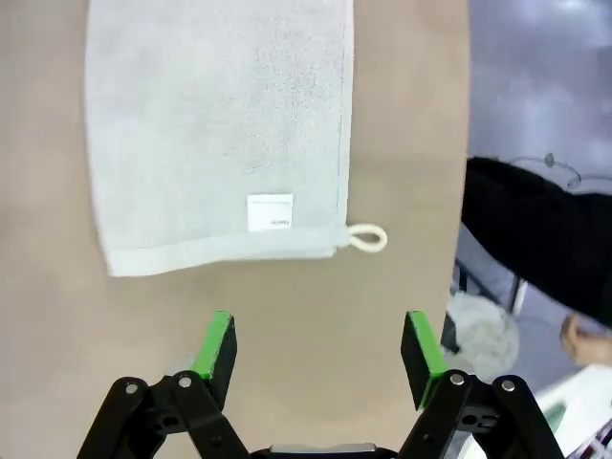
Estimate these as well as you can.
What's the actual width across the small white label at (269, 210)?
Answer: The real-world width of the small white label at (269, 210) is close to 3.2 cm.
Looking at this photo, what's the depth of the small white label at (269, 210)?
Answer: The z-distance from the camera to the small white label at (269, 210) is 24.5 cm.
